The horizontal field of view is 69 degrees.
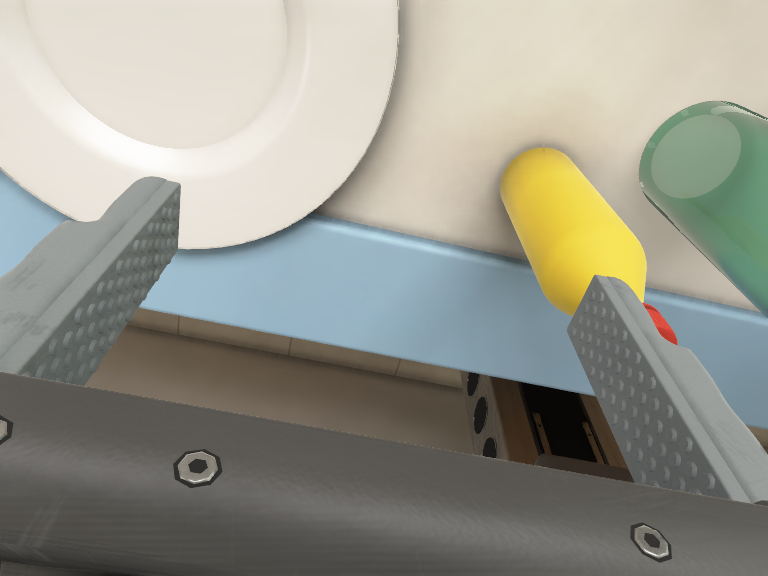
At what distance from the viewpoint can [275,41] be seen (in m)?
0.284

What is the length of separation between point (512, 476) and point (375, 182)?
0.276m

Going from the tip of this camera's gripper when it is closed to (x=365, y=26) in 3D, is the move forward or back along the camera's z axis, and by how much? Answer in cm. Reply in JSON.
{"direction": "forward", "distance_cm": 11.7}

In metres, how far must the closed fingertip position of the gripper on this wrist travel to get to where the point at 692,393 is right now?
0.078

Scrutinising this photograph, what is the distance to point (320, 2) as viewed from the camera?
0.266 m

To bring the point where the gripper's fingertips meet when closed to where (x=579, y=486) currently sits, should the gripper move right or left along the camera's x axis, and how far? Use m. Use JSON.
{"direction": "right", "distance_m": 0.023}

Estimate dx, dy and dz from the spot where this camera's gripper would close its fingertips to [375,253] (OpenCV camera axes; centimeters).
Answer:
(-0.6, -1.4, 18.9)

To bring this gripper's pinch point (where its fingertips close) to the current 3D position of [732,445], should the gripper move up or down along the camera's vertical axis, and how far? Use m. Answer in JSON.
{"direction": "down", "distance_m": 0.036}

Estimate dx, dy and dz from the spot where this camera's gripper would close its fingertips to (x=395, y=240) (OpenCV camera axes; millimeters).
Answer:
(6, -21, 186)

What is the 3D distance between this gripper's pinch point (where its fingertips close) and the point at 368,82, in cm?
16.2

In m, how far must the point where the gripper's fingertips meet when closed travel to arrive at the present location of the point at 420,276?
0.198

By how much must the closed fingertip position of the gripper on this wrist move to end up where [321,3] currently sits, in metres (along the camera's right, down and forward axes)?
(-0.031, -0.127, 0.113)

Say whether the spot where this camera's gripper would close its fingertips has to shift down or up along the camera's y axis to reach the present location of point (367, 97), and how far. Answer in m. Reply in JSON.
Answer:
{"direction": "up", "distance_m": 0.090}

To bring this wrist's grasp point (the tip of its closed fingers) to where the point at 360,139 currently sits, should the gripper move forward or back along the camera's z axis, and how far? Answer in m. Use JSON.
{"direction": "forward", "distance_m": 0.145}

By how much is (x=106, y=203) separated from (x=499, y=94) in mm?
227

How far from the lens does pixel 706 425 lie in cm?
10.5

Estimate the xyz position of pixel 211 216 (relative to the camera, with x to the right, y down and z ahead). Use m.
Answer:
(-0.099, -0.041, 0.322)

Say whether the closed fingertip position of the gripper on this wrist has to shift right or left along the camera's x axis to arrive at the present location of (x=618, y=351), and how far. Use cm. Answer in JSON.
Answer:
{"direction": "right", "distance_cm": 5.5}

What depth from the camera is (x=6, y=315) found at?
3.40 inches

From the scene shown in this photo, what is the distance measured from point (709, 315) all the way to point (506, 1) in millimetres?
235
